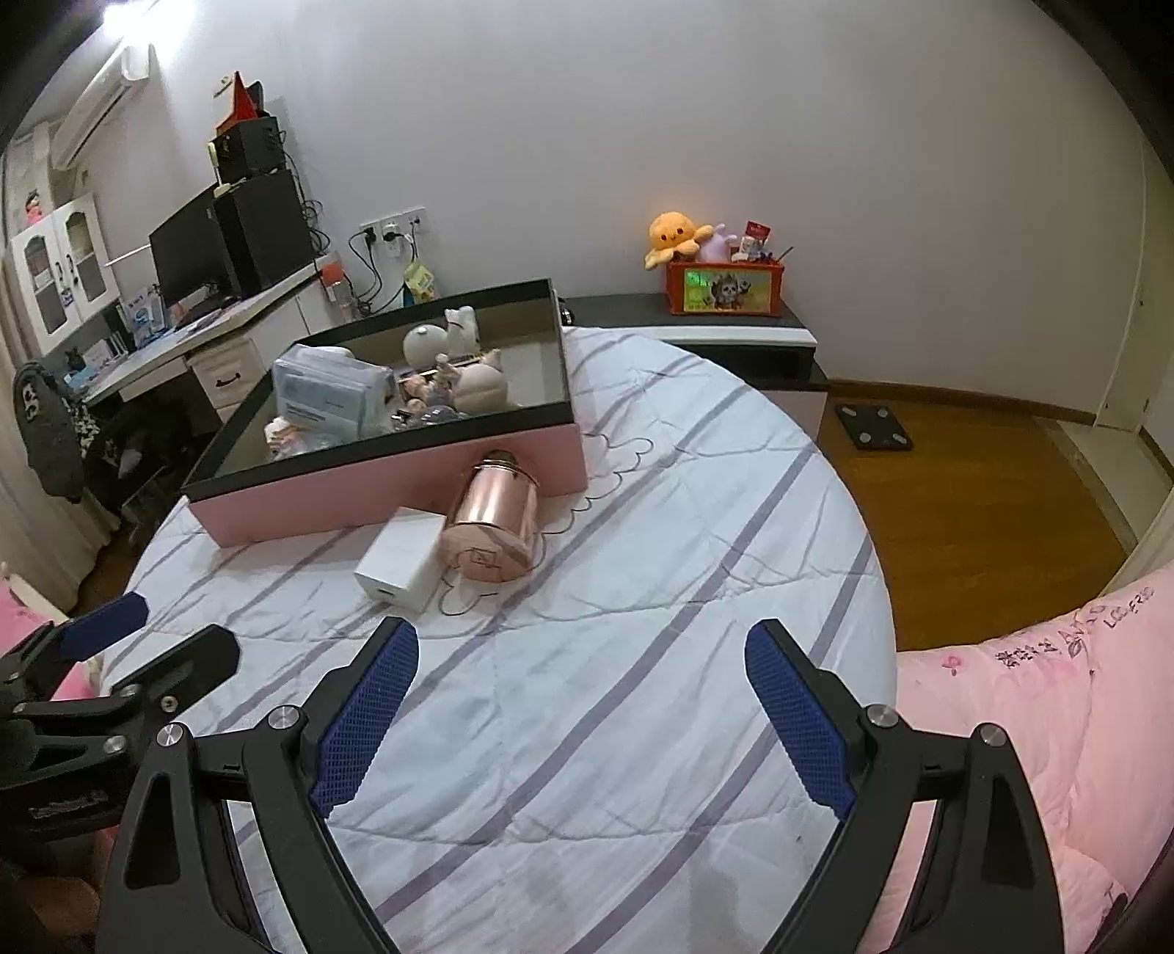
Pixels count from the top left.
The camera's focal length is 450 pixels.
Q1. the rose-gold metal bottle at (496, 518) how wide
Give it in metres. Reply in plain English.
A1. Width-wise, the rose-gold metal bottle at (496, 518) comes in at 0.041 m.

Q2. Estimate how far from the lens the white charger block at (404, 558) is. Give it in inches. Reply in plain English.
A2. The distance between the lens and the white charger block at (404, 558) is 8.4 in.

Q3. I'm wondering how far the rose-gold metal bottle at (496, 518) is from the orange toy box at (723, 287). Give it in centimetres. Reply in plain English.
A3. The actual distance between the orange toy box at (723, 287) and the rose-gold metal bottle at (496, 518) is close to 116.8 cm.

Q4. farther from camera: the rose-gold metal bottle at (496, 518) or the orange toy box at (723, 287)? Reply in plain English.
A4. Seen from the camera, of the rose-gold metal bottle at (496, 518) and the orange toy box at (723, 287) the further one is the orange toy box.

